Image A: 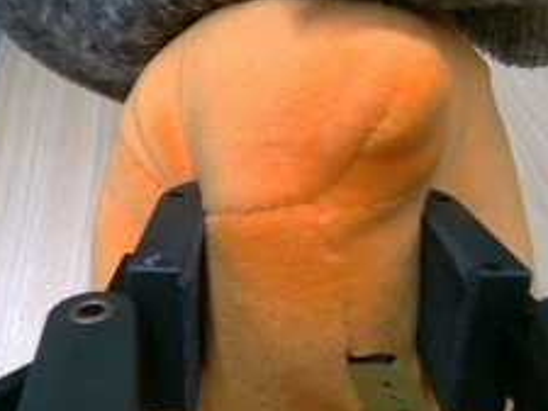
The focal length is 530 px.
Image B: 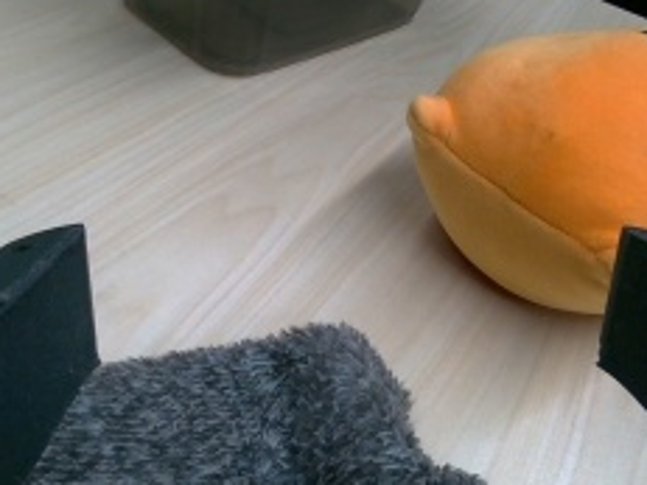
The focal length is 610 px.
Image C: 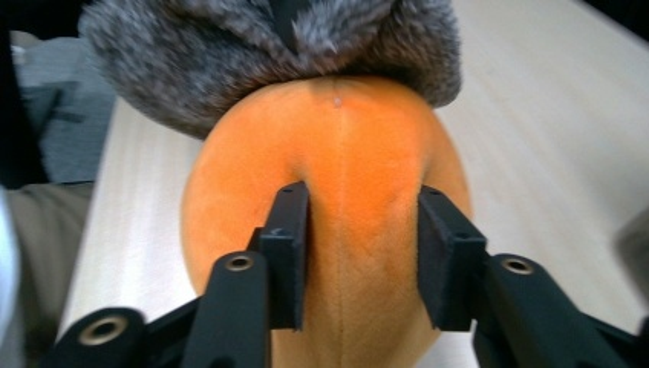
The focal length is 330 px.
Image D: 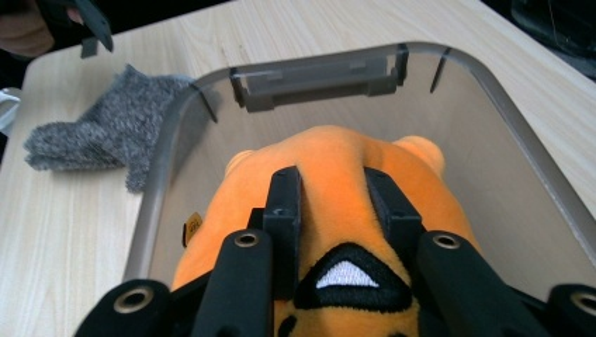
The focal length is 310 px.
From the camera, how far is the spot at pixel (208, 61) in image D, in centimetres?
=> 38.7
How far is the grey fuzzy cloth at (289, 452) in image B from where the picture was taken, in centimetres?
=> 18.8
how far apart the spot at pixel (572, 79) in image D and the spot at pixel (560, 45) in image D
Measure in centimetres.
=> 132.6
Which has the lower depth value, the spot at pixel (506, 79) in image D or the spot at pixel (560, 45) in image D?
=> spot at pixel (506, 79) in image D
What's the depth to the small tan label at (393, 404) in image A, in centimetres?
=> 8.2
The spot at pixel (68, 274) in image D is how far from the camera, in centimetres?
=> 25.0
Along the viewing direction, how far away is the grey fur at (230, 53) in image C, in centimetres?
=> 13.1
